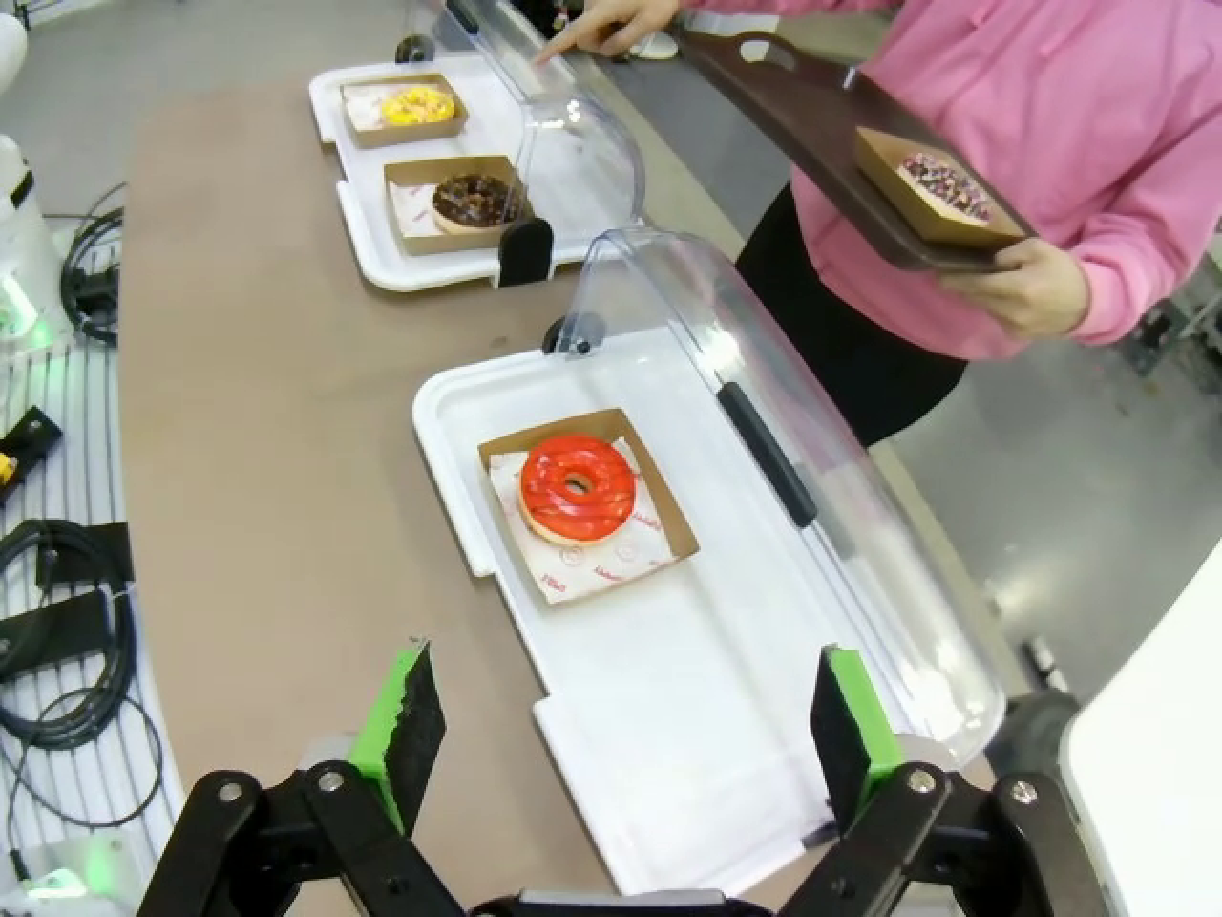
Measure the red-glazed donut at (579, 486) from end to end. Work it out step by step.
Physical span ≈ 8.8 cm
Edges: (520, 490), (634, 490)
Apparent span = 634 − 520 = 114 px
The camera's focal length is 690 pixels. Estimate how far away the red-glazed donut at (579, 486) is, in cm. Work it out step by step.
Depth = focal length × physical span / apparent span = 690 × 8.8 / 114 = 53.3 cm
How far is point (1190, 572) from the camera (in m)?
2.086
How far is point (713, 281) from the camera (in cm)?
47.0
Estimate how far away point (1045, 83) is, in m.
0.472
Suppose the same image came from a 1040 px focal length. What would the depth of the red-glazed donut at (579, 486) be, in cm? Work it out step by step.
Depth = focal length × physical span / apparent span = 1040 × 8.8 / 114 = 80.3 cm
